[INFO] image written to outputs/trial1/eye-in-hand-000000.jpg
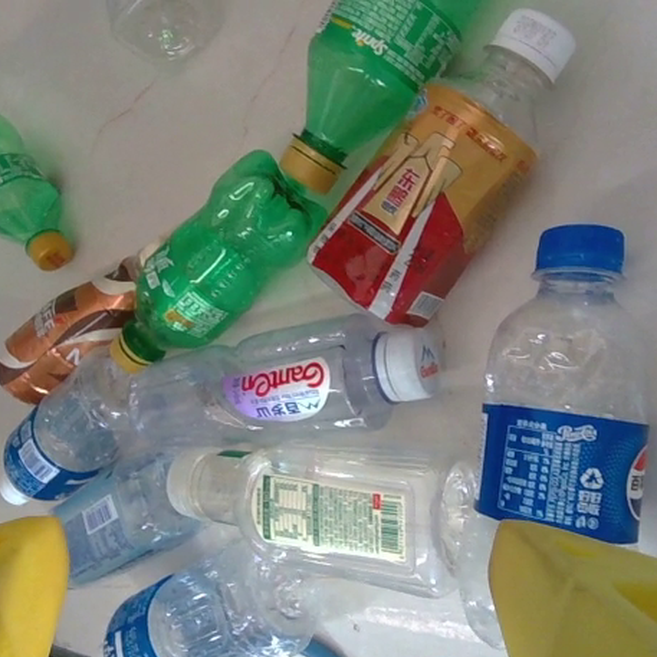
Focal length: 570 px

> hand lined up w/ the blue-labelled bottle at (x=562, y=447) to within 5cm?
no
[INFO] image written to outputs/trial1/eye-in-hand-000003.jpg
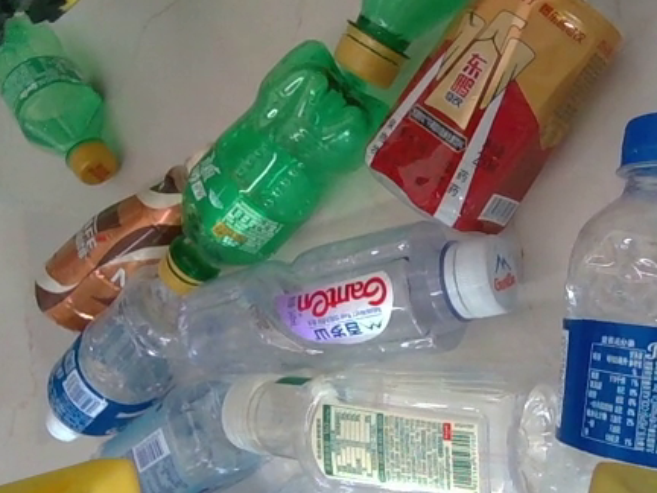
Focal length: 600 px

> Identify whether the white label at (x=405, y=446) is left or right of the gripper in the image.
right
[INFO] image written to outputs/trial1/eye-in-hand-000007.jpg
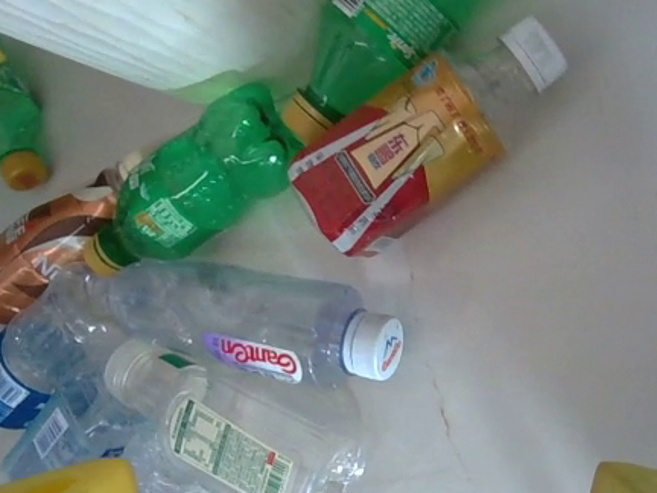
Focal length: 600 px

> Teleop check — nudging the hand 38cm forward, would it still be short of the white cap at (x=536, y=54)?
no
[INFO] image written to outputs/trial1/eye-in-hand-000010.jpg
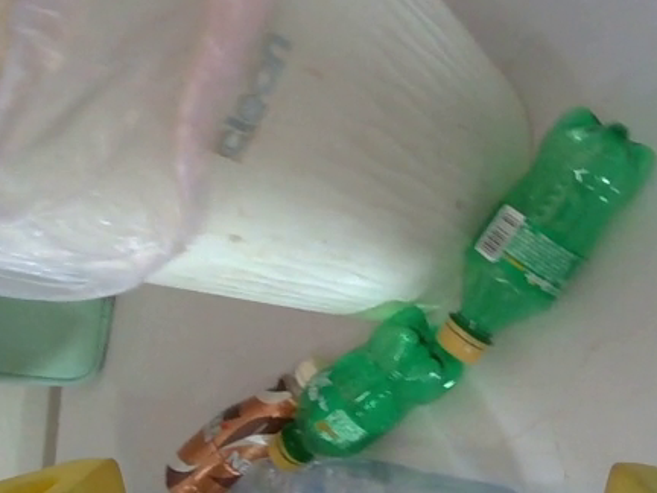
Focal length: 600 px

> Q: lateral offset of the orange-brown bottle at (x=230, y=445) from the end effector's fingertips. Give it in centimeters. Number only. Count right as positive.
-10.2
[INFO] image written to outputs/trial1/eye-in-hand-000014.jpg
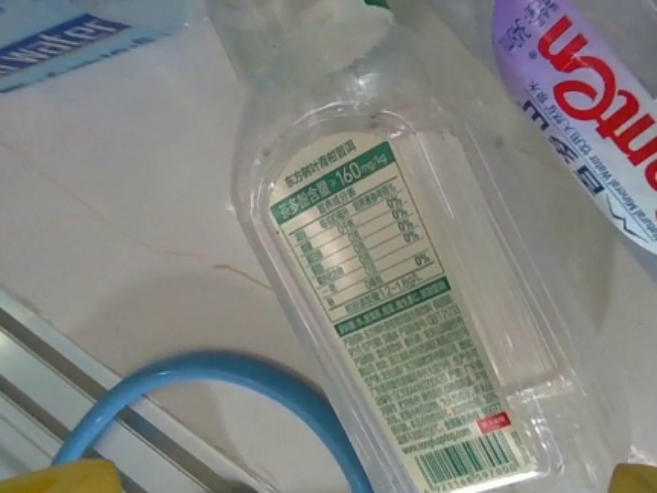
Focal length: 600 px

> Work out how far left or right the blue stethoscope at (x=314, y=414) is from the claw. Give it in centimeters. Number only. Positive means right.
-1.6
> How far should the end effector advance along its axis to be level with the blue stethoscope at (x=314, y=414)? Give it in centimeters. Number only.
8.5
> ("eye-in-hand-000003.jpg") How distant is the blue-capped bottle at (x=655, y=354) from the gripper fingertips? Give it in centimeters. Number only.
11.9
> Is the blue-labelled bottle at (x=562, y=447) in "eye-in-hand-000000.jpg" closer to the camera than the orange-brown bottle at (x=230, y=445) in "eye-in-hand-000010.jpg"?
yes
